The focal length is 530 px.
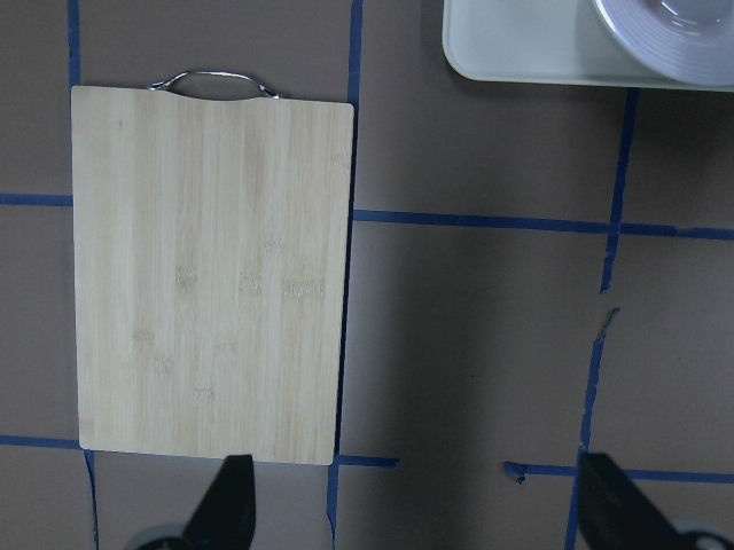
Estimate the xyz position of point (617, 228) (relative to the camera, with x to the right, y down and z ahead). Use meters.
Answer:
(0.220, -0.043, 0.474)

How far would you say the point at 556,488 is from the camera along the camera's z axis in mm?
520

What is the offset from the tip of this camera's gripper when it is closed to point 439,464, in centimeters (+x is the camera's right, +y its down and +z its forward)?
(5.5, 12.4, 35.5)

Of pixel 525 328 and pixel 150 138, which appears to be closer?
pixel 150 138

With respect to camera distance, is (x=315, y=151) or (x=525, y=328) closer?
(x=315, y=151)

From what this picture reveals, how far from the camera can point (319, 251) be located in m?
0.468

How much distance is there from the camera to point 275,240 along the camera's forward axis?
466 mm

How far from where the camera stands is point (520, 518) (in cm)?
52.5

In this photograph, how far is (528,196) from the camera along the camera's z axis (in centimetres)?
47.0

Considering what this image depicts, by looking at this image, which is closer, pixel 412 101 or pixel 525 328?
pixel 412 101

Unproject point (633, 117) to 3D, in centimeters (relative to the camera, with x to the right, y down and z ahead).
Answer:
(22.7, -13.8, 45.8)

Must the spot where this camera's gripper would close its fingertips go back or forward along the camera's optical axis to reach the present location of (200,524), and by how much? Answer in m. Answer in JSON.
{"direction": "back", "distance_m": 0.048}

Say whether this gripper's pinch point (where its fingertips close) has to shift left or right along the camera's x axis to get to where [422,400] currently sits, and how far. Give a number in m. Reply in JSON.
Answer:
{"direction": "right", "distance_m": 0.037}

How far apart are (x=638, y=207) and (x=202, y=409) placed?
43.5 centimetres

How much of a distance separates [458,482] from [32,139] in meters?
0.503

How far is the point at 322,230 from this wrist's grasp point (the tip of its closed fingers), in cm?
32.4

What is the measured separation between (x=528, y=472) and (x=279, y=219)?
13.33 inches

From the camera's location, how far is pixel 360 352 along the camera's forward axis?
0.496 meters

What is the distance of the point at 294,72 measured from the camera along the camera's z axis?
1.492 ft

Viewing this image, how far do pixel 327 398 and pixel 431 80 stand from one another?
298mm

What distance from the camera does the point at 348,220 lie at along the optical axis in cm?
47.2

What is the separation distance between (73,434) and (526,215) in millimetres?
475

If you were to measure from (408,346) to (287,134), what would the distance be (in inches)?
8.61

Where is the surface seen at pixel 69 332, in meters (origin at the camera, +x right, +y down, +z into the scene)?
(-0.280, 0.052, 0.495)

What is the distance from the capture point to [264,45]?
45.1 centimetres
